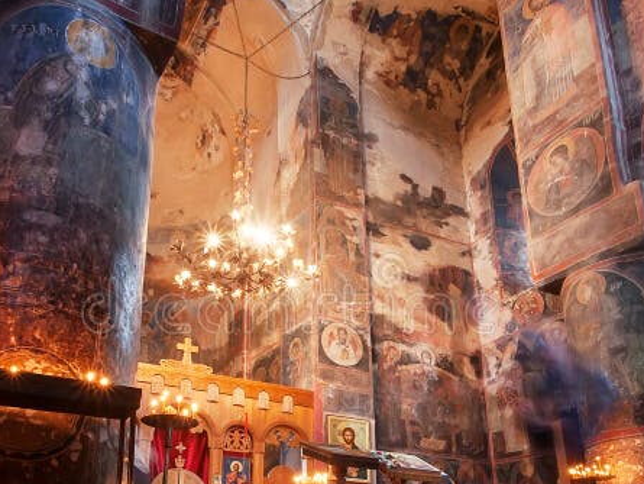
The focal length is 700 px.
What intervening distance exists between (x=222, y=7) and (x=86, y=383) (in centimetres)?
1365

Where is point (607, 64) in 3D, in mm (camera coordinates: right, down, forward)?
(3851, -2378, 9779)

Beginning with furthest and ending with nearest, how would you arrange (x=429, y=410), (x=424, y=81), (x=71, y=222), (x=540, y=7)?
1. (x=424, y=81)
2. (x=429, y=410)
3. (x=540, y=7)
4. (x=71, y=222)

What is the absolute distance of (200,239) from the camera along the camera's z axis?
1749 centimetres

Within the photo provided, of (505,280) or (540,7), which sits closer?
(540,7)

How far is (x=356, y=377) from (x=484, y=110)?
749 cm

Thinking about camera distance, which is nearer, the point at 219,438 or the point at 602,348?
the point at 602,348

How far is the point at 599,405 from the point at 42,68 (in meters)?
7.10

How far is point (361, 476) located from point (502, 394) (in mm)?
3632

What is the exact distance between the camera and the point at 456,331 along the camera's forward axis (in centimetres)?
1466

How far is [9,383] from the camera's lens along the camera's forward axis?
4.16 meters

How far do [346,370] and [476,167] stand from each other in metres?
6.21

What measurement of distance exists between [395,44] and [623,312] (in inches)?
385

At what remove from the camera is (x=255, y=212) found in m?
16.1

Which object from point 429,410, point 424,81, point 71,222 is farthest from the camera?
point 424,81

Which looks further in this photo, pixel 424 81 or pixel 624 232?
pixel 424 81

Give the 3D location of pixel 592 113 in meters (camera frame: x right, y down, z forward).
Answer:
(3.62, -1.70, 9.63)

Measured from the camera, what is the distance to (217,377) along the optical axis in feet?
39.4

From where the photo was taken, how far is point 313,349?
12639 millimetres

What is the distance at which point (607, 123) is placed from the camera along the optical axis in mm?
9366

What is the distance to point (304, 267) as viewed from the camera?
42.3 feet

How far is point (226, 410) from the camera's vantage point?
11862mm

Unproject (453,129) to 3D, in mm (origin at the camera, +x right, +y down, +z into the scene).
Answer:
(3152, -2663, 17107)
